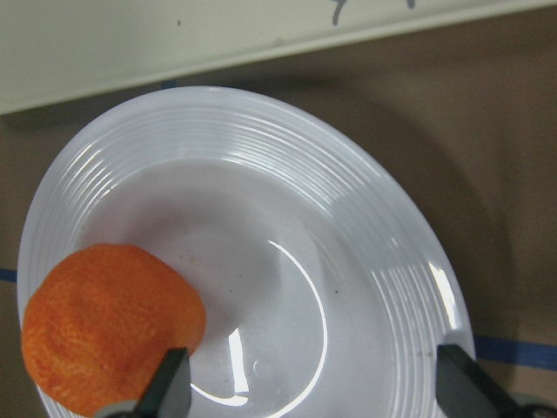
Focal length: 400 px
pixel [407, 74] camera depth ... 15 cm
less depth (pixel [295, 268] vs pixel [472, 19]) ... pixel [472, 19]
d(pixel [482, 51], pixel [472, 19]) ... 1 cm
